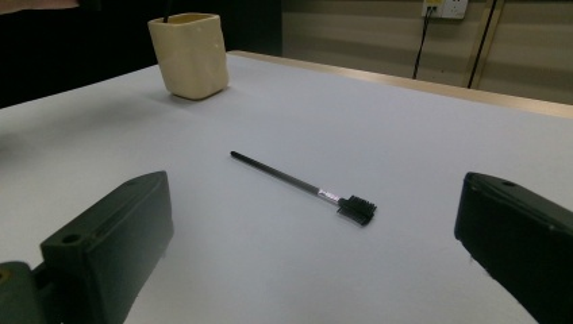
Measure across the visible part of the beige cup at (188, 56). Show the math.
True size ≈ 10.0 cm
Endpoints: (158, 63), (224, 49)
Apparent size = sqrt((224 - 158)^2 + (63 - 49)^2) = 67 px
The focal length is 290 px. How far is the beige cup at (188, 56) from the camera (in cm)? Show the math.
Depth = focal length * true size / apparent size = 290 * 10.0 / 67 = 43.3 cm
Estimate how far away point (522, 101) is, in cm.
41.8
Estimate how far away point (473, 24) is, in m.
1.214
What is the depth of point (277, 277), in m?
0.192
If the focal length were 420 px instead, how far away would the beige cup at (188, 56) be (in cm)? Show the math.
Depth = focal length * true size / apparent size = 420 * 10.0 / 67 = 62.7 cm
